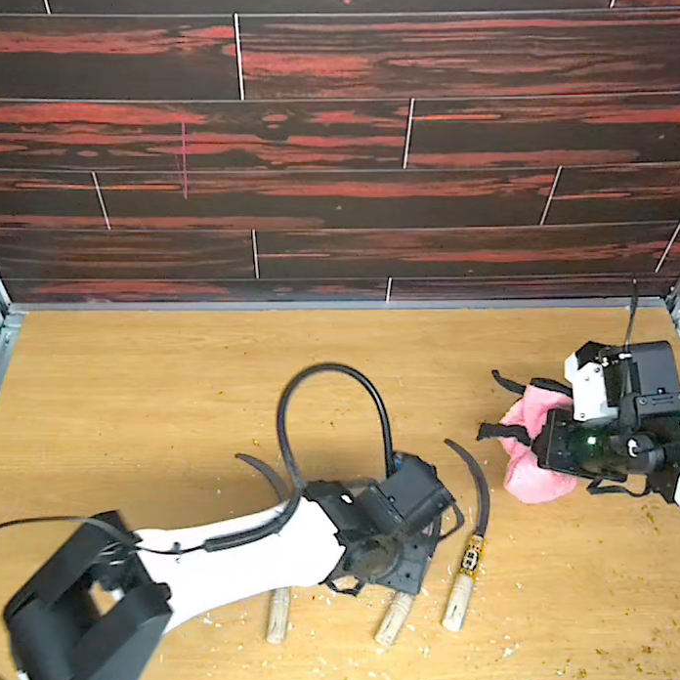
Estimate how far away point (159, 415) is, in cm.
109.1
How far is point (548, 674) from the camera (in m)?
0.849
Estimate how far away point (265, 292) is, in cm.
123.6
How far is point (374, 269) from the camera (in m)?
1.191
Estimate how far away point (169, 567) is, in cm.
49.3
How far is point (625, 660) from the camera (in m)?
0.855
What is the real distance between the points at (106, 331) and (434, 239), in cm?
56.4
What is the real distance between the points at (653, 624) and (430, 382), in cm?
44.9
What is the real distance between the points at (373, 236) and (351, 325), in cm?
15.5
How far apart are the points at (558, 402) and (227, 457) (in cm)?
46.7
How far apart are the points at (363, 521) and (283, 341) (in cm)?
59.6
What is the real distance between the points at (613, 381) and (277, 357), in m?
0.585
